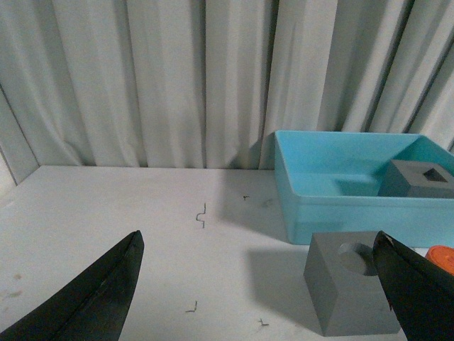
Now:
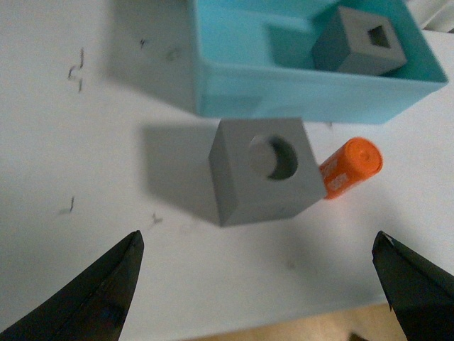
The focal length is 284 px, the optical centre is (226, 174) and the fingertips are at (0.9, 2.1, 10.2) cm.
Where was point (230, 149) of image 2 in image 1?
[324, 251]
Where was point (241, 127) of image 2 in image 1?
[330, 236]
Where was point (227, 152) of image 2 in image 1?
[321, 254]
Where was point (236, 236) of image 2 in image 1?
out of view
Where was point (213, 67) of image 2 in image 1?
[303, 198]
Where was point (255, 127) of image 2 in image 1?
[342, 237]
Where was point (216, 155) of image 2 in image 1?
[311, 263]
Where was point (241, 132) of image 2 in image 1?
[331, 240]
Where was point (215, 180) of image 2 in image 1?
[312, 289]
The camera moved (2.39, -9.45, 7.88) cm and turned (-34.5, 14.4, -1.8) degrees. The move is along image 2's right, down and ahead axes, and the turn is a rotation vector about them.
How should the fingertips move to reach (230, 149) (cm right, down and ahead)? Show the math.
Same point in image 1: (324, 251)
Lens distortion: small
Corrected for the turn = (324, 251) rotated by (34.5, -14.4, 1.8) degrees = (249, 76)
Parallax in y = 76 - 149 = -73 px
Pixels from centre = 76 - 174 = -98 px
Depth = (focal length * move down - pixels from centre * move ahead) / parallax = (284 * (-9.45) - (-98) * 7.88) / (-73) = (-2683.8 - (-772.24)) / (-73) = -1911.56 / (-73) = 26.2 cm
Right of the camera = (x - centre x) * depth / focal length = (230 - 226) * 26.2 / 284 = 0.4 cm
Down from the camera = (y - centre y) * depth / focal length = (149 - 174) * 26.2 / 284 = -2.3 cm
Offset = (right, down, depth) - fingertips = (0.4, -2.3, 26.2) - (0.9, 2.1, 10.2) = (-0.5, -4.4, 16.0) cm
Between the fingers? no
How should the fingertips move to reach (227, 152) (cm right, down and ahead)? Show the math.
Same point in image 1: (321, 254)
Lens distortion: small
Corrected for the turn = (321, 254) rotated by (34.5, -14.4, 1.8) degrees = (245, 79)
Parallax in y = 79 - 152 = -73 px
Pixels from centre = 79 - 174 = -95 px
Depth = (focal length * move down - pixels from centre * move ahead) / parallax = (284 * (-9.45) - (-95) * 7.88) / (-73) = (-2683.8 - (-748.6)) / (-73) = -1935.2 / (-73) = 26.5 cm
Right of the camera = (x - centre x) * depth / focal length = (227 - 226) * 26.5 / 284 = 0.1 cm
Down from the camera = (y - centre y) * depth / focal length = (152 - 174) * 26.5 / 284 = -2.1 cm
Offset = (right, down, depth) - fingertips = (0.1, -2.1, 26.5) - (0.9, 2.1, 10.2) = (-0.8, -4.2, 16.3) cm
Between the fingers? no
